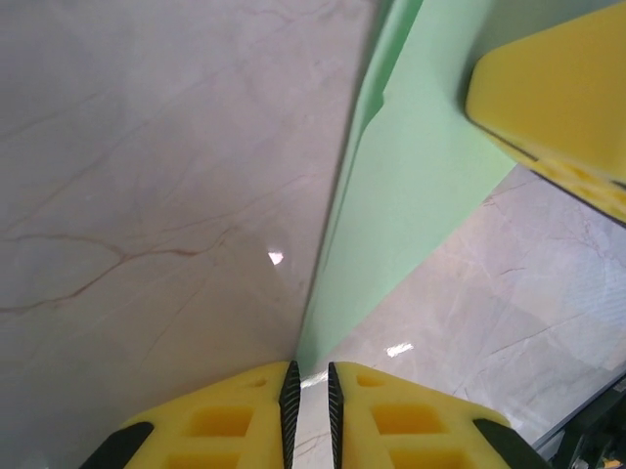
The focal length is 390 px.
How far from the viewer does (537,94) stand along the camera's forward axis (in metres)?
0.079

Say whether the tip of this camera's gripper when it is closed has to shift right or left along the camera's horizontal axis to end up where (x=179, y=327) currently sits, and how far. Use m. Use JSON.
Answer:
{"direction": "left", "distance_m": 0.025}

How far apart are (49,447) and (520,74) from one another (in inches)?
4.54

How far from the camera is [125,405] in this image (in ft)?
0.230

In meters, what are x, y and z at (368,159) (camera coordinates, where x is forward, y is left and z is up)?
(0.085, -0.013, 0.017)

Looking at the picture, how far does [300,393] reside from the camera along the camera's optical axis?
97mm

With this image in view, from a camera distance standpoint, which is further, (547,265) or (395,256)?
(547,265)

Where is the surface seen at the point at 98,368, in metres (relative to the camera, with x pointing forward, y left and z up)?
(0.065, 0.036, -0.023)

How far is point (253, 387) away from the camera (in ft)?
0.247

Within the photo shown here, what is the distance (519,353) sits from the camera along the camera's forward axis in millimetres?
176

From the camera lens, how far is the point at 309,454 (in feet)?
0.353

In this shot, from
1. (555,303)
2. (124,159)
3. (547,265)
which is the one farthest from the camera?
(555,303)

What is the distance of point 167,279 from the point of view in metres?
0.067

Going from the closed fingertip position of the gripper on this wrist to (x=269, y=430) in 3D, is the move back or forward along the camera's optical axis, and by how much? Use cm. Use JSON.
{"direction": "back", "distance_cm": 3.2}

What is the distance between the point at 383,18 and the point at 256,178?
0.134 ft

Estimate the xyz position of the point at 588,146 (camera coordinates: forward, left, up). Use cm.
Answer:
(7.2, -5.3, 1.7)

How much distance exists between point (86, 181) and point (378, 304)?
0.246 ft

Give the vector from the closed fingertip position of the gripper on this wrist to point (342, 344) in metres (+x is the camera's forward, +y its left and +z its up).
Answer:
(0.007, -0.008, 0.007)

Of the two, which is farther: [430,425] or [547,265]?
[547,265]

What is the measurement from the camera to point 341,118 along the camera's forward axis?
7.7 centimetres

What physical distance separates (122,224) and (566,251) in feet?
0.592

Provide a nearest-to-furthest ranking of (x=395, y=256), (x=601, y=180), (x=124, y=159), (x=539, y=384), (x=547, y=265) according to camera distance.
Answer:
(x=124, y=159)
(x=601, y=180)
(x=395, y=256)
(x=547, y=265)
(x=539, y=384)

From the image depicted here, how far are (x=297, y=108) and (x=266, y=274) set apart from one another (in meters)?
0.033

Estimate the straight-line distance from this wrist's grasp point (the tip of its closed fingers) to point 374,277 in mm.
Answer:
30

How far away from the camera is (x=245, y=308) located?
3.10 inches

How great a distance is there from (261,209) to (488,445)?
5.3 centimetres
